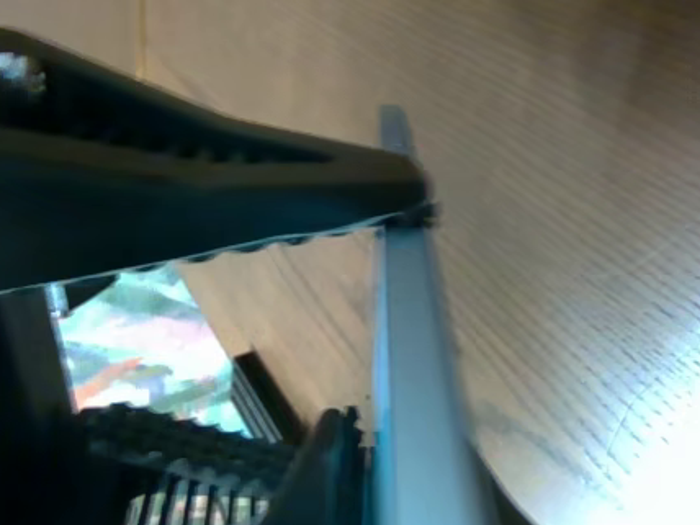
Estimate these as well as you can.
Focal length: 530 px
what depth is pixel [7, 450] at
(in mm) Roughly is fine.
Maybe 105mm.
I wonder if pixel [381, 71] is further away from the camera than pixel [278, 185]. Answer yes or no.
Yes
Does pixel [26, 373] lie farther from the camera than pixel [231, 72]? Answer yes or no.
No
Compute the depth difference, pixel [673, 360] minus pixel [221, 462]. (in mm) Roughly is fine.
67mm behind.
